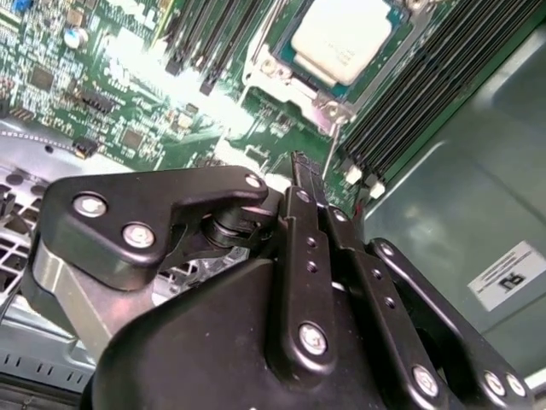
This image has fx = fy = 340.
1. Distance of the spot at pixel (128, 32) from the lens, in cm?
18.3 centimeters
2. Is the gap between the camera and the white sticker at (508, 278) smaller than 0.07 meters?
No
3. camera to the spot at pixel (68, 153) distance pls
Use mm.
236 millimeters
